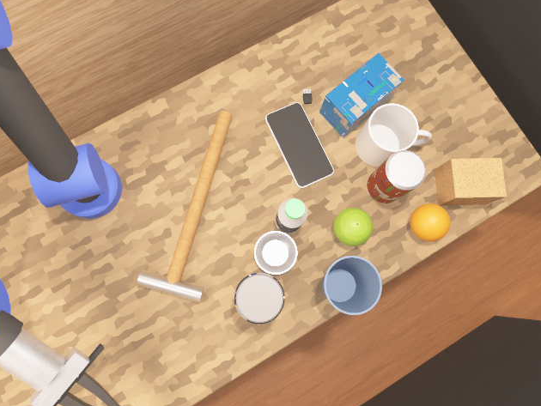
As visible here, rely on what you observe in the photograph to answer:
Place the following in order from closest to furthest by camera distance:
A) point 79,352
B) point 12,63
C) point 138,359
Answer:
point 12,63
point 79,352
point 138,359

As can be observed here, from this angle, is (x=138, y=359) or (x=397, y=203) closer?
(x=138, y=359)

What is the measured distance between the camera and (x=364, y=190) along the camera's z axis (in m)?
0.826

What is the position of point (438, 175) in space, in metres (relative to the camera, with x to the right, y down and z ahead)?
(0.309, -0.051, 0.822)

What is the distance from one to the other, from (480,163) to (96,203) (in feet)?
2.176

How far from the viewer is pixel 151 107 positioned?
2.749 feet

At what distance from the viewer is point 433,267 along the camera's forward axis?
141.3 centimetres

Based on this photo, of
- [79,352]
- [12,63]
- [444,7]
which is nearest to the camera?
[12,63]

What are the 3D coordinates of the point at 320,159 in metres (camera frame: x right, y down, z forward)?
(0.093, -0.081, 0.825)

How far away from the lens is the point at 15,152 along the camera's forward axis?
3.466 ft

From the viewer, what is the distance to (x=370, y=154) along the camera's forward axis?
79.0 cm

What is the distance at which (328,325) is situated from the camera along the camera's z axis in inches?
53.71

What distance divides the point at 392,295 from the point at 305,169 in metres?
0.740

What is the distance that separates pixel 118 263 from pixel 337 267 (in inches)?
15.03

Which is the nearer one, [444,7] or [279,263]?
[279,263]

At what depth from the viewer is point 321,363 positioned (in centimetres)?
134.3

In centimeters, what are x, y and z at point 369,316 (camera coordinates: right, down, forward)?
(30.6, 34.9, 137.5)

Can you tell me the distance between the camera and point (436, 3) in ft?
3.455

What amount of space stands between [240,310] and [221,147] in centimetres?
30.9

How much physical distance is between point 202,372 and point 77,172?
15.16 inches

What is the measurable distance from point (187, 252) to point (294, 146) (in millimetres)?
274

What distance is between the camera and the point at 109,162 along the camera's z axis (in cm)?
81.4
